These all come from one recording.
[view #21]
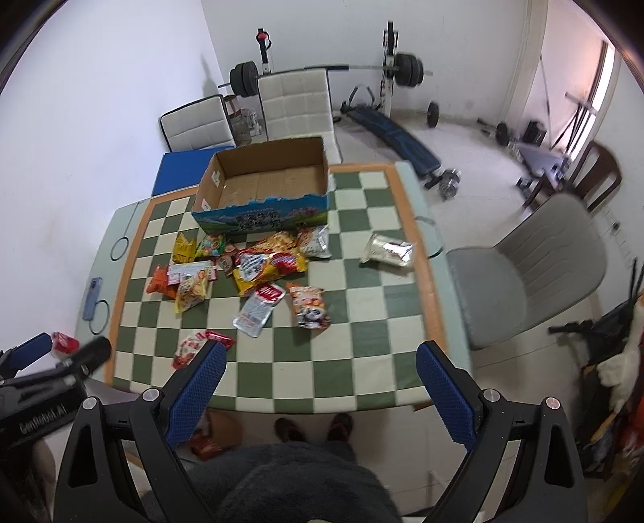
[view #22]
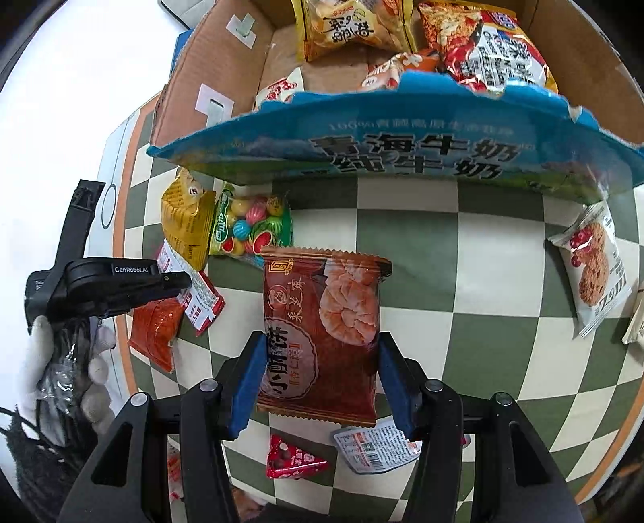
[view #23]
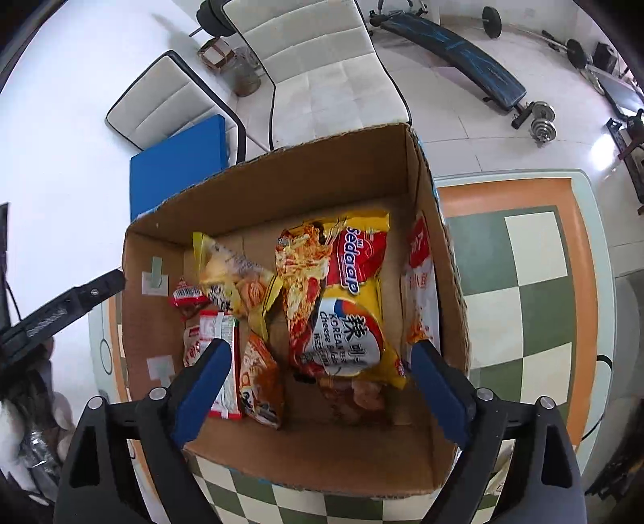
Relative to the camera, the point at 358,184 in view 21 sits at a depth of 0.692 m.
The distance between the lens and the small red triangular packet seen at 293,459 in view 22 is 0.198 m.
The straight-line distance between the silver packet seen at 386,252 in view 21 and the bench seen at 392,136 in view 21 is 1.506 m.
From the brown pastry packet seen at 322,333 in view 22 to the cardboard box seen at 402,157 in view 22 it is 0.109 m.
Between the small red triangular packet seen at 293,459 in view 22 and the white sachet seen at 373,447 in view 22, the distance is 0.083 m.
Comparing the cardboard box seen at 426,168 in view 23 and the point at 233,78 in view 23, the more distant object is the point at 233,78 in view 23.
